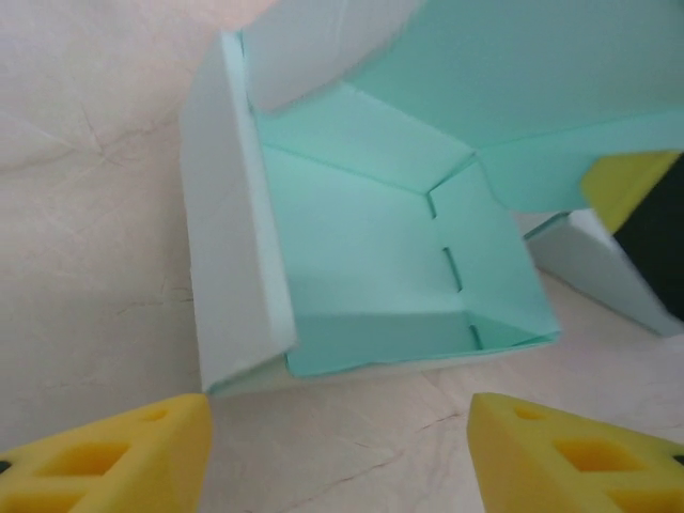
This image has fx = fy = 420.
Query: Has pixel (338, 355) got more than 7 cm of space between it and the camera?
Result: yes
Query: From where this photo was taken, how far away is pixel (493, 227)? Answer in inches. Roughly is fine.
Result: about 8 in
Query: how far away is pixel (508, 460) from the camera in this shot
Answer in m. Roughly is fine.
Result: about 0.07 m
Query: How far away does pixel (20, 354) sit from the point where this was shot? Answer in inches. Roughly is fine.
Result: about 5 in
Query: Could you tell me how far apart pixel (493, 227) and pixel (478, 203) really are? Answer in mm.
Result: about 14 mm
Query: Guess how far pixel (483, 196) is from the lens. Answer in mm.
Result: about 206 mm
